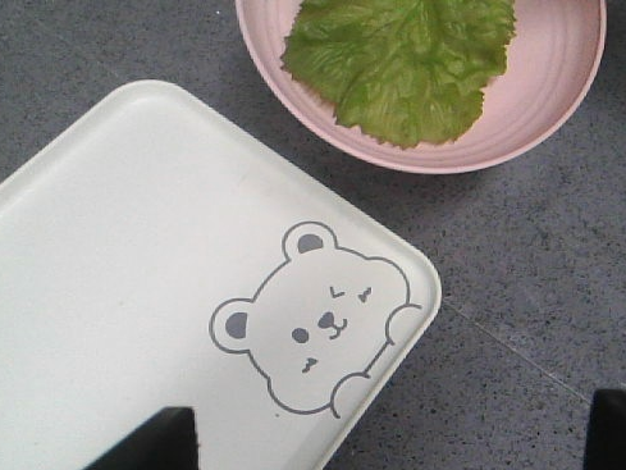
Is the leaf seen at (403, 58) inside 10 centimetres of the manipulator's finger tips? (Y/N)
N
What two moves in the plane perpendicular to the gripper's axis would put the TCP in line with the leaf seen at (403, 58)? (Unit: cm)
1.6 right; 5.6 up
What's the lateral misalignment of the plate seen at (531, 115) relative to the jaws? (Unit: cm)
10.1 right
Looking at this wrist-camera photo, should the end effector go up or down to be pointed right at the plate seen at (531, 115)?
up
